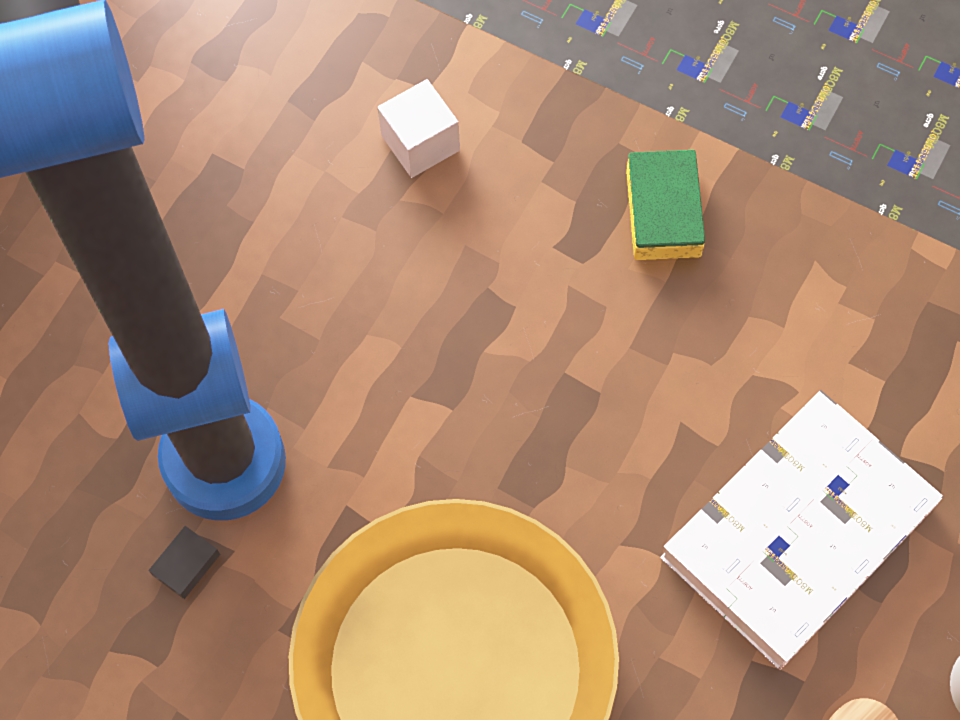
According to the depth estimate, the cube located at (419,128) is 1.35 metres from the camera.
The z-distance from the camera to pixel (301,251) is 1.37 metres.
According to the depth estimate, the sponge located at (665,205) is 1.34 metres from the camera.
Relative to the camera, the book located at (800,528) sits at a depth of 1.24 metres.
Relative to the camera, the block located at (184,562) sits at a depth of 1.25 metres.
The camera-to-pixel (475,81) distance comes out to 1.43 metres.
